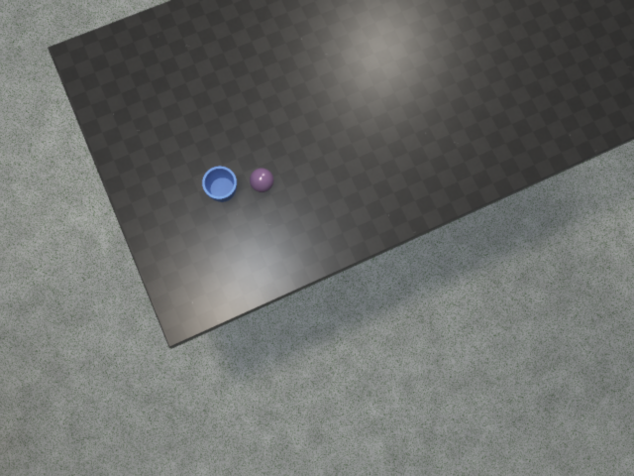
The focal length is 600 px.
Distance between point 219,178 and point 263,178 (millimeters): 83 mm
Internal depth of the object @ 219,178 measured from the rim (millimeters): 37 mm
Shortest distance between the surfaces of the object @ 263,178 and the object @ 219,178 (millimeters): 21 mm
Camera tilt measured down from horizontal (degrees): 78°
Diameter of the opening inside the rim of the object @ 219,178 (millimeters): 47 mm
